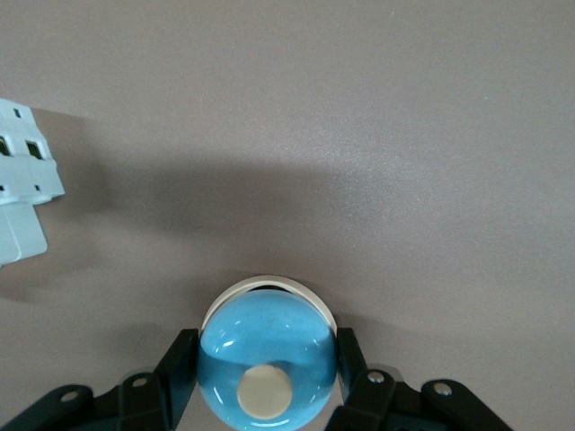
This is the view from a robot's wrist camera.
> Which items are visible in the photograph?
A rounded blue object, a pale object with small holes, black gripper fingers and a grey surface.
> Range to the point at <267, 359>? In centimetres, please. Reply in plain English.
It's roughly 12.9cm from the lens.
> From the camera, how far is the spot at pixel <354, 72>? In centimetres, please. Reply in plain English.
Maybe 15.2cm.
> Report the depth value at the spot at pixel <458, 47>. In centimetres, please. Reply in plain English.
Its depth is about 15.1cm.
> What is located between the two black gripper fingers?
A glossy, rounded blue object with a cream-coloured circle is between the two black gripper fingers.
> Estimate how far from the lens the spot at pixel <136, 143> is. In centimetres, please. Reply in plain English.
The spot at pixel <136, 143> sits about 15.5cm away.
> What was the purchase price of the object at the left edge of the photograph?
The purchase price of that object cannot be determined from the photograph.
